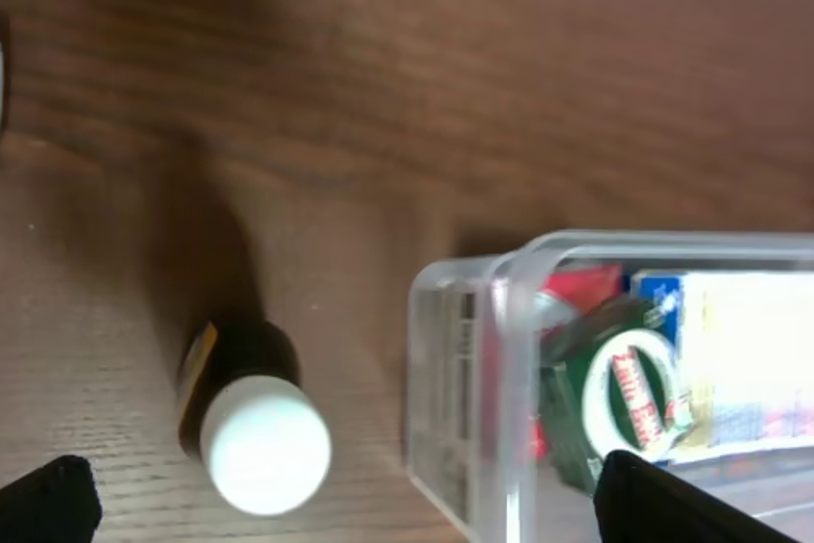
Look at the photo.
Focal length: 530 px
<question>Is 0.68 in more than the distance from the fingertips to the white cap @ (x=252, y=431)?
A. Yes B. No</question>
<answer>B.</answer>
